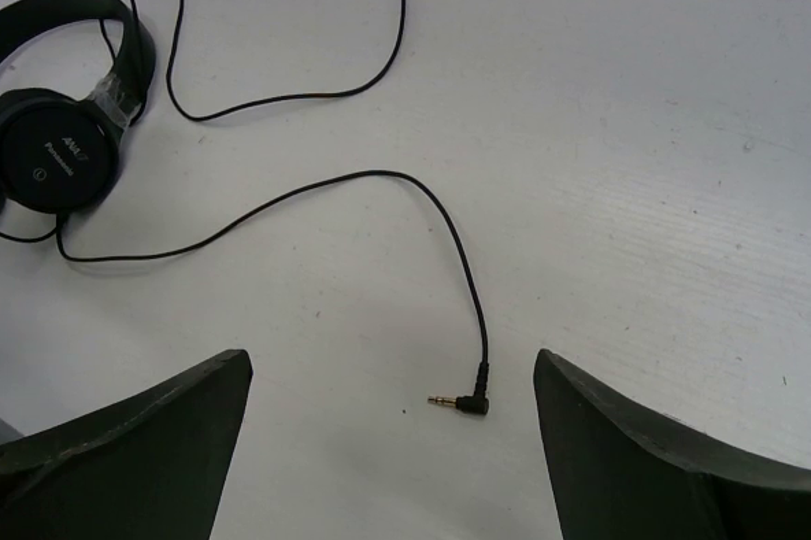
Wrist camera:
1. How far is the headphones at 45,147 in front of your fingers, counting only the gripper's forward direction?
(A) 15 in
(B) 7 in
B
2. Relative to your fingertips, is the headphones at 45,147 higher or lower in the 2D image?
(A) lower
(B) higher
B
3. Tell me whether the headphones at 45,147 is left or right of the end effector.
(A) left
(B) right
A
